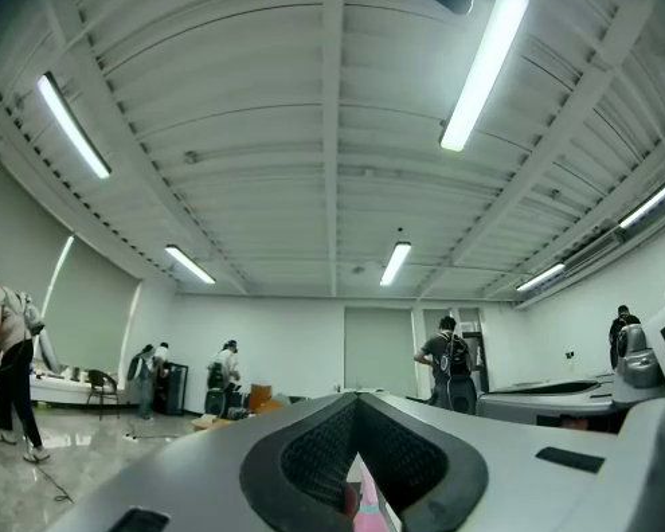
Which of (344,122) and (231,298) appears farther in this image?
(231,298)

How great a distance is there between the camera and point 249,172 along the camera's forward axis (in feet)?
6.279

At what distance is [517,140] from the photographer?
125.8 centimetres

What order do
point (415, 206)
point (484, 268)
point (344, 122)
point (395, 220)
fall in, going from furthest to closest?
point (484, 268)
point (395, 220)
point (415, 206)
point (344, 122)

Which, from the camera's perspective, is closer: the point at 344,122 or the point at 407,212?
the point at 344,122

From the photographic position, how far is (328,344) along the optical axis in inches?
156.26

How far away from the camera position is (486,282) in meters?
3.659

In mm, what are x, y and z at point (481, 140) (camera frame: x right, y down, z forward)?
(1246, -1144, 1371)

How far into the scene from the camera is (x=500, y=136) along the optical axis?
4.225 ft

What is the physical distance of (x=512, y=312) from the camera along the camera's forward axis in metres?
4.057

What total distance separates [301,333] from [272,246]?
6.478 feet

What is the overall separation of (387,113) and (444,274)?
8.865 ft

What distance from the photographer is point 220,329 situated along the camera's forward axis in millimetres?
3981

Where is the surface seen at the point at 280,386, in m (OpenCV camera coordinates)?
(-1.081, 2.326, 3.549)

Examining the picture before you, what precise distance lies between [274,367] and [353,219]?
10.485ft

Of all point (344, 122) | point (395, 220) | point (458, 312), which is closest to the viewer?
point (344, 122)

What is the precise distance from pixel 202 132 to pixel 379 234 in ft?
7.351

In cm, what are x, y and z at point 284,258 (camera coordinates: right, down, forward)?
(-78.4, -12.5, 330.0)

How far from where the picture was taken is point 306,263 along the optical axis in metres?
3.458

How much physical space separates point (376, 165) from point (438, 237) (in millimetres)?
1427

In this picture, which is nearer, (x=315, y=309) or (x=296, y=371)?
(x=296, y=371)

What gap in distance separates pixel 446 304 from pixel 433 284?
1.235 m

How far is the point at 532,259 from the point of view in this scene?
2.666 metres
